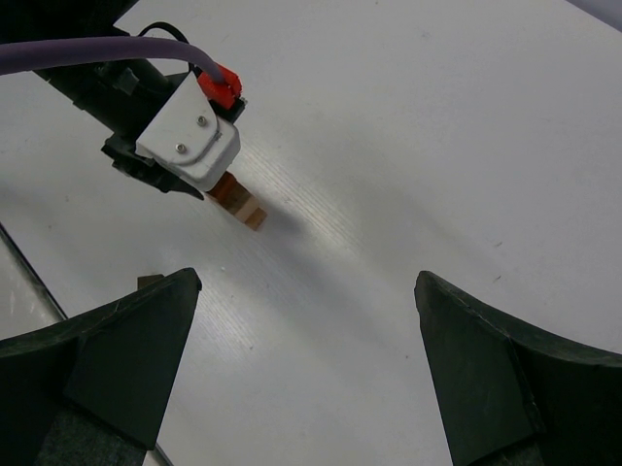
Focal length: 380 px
(1) Project the fingertip-to-tower seen at (244, 208) vector onto the approach axis: how long is it? Round it.
Solution: about 20 cm
(2) Measure the sideways offset of the tower seen at (244, 208) from the jaws. Round it.
Solution: left by 8 cm
